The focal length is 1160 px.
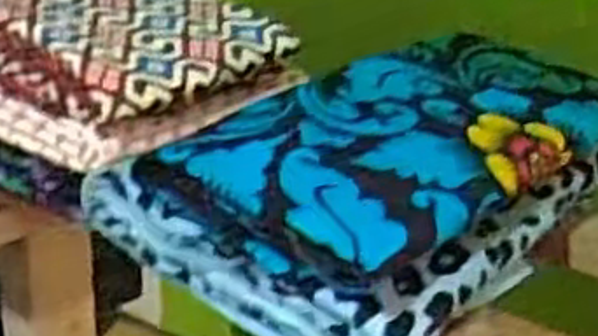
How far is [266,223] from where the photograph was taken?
54.6 cm

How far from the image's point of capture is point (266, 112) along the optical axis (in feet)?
2.020

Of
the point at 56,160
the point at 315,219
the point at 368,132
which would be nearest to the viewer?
the point at 315,219

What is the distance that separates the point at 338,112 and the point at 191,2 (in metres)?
0.182

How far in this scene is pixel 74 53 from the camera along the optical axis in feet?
2.112

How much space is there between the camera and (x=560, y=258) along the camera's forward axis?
0.674 metres

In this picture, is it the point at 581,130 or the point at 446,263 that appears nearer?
the point at 446,263

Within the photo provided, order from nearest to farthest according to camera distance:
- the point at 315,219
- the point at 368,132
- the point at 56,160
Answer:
1. the point at 315,219
2. the point at 368,132
3. the point at 56,160

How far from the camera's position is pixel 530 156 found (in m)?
0.618

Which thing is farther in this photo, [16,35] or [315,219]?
[16,35]

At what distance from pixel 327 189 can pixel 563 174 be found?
176 mm

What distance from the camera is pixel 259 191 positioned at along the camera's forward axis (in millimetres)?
555

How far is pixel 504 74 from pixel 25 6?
288 millimetres

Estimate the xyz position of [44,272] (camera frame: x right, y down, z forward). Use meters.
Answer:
(-0.182, 0.074, 0.858)

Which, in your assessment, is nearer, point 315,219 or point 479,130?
point 315,219

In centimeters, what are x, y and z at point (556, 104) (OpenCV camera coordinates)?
(15.1, -3.7, 66.8)

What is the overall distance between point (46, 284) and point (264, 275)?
0.345 meters

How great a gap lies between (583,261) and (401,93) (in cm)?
14.9

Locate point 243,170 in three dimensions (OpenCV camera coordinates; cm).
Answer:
(-2.6, 0.1, 56.8)

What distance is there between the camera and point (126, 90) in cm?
64.3

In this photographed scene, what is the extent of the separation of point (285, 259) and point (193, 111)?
169 millimetres

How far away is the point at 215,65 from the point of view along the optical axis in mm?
688

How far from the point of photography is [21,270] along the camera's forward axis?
2.808 ft
